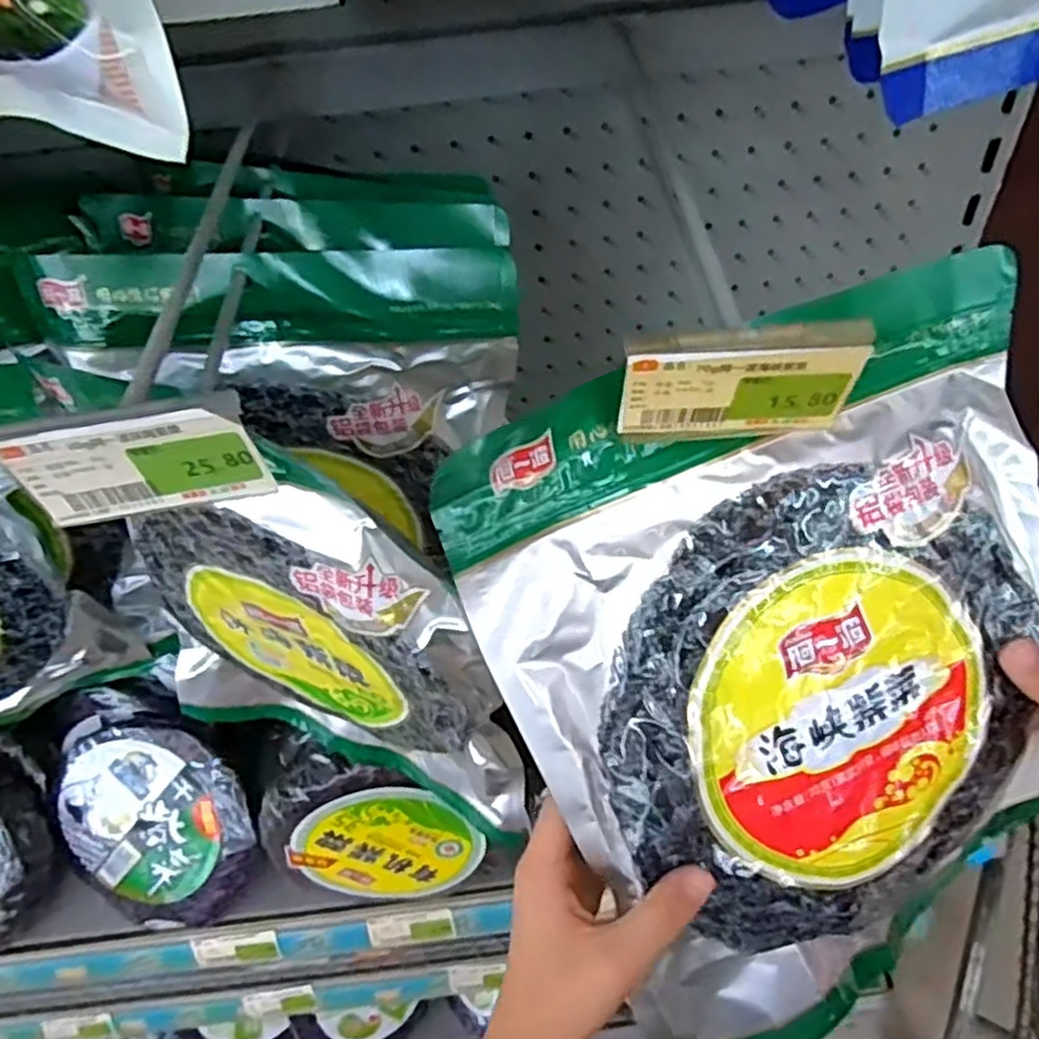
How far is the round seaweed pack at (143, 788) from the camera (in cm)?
69.1
